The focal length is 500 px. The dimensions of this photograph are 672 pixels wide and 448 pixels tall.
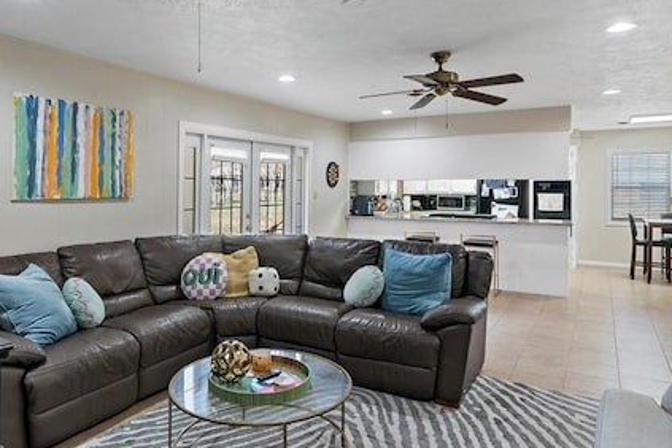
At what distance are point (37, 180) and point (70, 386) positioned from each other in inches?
66.1

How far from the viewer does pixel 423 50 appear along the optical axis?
3.85 metres

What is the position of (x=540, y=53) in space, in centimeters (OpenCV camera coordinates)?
(160, -135, 400)

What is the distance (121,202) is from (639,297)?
6.31 meters

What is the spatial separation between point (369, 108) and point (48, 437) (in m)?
5.29

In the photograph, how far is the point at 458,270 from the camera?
3.97 metres

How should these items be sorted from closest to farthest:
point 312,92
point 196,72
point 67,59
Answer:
point 67,59
point 196,72
point 312,92

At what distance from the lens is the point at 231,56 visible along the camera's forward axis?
12.9ft

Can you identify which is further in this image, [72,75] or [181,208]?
[181,208]

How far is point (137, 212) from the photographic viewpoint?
4.46m

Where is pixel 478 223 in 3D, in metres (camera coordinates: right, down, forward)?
(1.95, -0.04, 7.17)

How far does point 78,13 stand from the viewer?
2.89 meters

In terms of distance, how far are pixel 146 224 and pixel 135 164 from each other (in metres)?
0.58

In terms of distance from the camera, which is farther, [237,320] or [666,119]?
[666,119]

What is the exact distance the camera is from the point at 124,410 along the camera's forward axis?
3.12 m

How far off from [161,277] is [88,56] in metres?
1.92

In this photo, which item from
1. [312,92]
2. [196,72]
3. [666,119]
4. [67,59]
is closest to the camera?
[67,59]

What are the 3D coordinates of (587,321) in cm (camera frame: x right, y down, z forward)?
(259, 99, 561)

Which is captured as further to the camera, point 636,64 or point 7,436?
point 636,64

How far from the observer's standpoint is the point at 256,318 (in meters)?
3.98

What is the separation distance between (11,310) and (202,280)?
5.00ft

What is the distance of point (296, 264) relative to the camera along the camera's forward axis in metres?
4.58

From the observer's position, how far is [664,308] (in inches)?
245
